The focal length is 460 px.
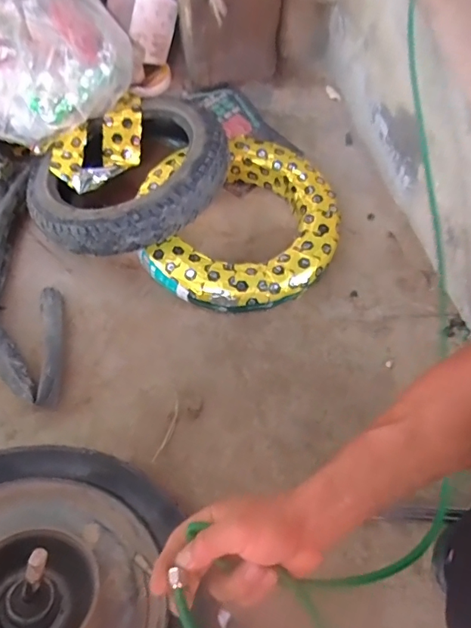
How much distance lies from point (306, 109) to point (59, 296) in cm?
72.6

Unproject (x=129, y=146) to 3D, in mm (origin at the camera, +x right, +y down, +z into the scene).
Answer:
(-213, -335, 913)

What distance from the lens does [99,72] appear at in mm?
826

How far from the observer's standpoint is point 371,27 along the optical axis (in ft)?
3.026

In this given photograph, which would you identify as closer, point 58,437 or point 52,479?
point 52,479

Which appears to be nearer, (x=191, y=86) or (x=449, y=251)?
(x=449, y=251)

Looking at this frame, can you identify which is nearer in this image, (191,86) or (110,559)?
(110,559)

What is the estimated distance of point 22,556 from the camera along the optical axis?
0.473m

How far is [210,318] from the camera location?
2.576 ft

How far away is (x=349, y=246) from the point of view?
2.884 feet

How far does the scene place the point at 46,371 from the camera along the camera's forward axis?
0.682m

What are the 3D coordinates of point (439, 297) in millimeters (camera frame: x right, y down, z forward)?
(363, -30, 814)

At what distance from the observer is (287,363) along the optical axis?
74.4 centimetres

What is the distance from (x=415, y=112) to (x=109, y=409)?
2.317 ft

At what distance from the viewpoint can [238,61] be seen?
105.4 centimetres

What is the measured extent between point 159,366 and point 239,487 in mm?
220

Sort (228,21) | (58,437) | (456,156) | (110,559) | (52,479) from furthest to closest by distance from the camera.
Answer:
(228,21) > (456,156) > (58,437) > (52,479) > (110,559)

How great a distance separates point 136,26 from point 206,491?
969 millimetres

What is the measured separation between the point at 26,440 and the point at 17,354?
0.427ft

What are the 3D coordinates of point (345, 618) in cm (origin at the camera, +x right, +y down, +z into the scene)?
(13.4, 37.2, 55.7)

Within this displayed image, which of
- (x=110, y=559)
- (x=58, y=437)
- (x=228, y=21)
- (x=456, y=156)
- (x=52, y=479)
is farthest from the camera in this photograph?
(x=228, y=21)

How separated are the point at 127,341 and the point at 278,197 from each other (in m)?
0.430

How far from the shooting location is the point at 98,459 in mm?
592
